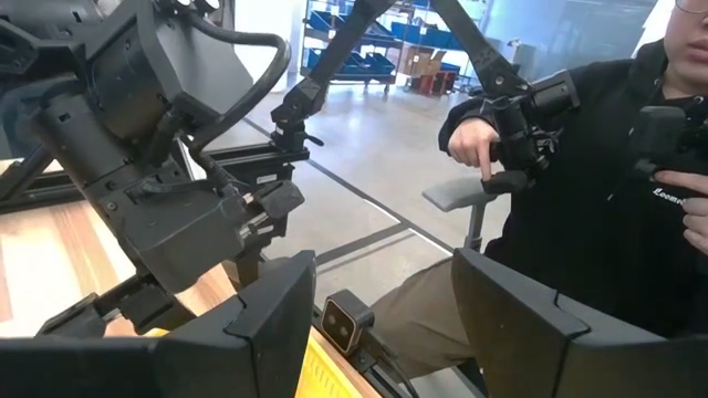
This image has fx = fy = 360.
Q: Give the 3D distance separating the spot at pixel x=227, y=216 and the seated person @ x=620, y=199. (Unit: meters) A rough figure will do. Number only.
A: 0.56
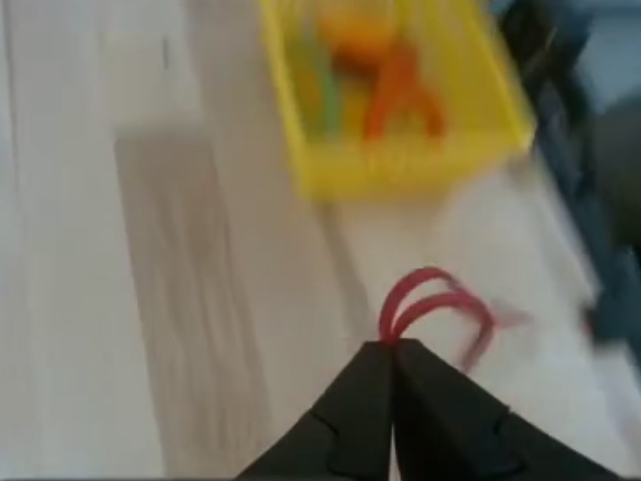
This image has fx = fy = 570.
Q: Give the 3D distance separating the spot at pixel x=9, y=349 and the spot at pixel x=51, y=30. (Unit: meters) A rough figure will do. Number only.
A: 0.17
